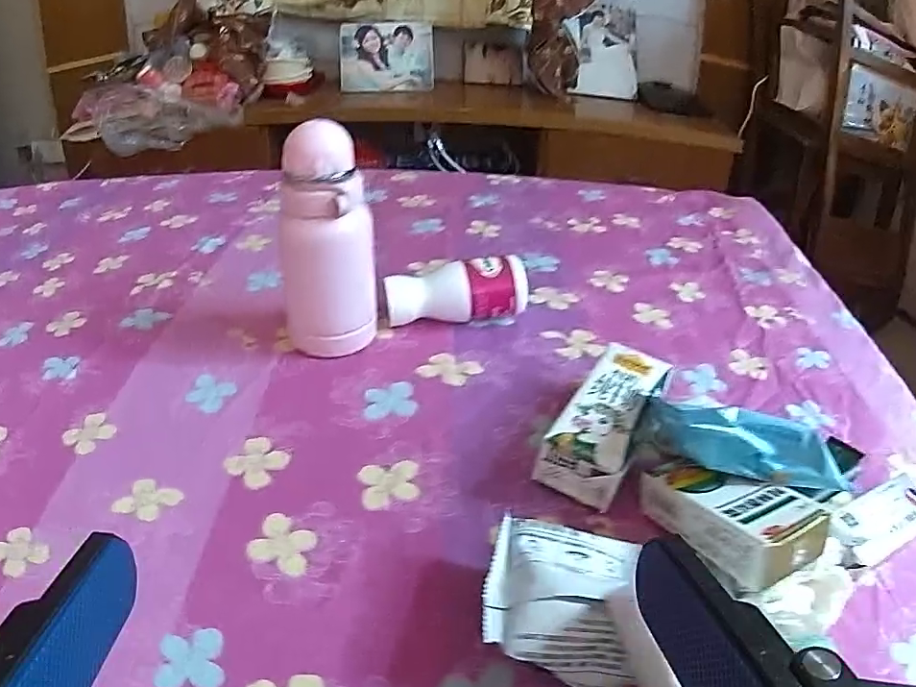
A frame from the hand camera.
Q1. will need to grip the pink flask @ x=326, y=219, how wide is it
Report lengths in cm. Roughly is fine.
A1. Roughly 6 cm.

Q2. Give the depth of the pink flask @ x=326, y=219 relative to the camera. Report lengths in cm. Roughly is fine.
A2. It's about 37 cm away.

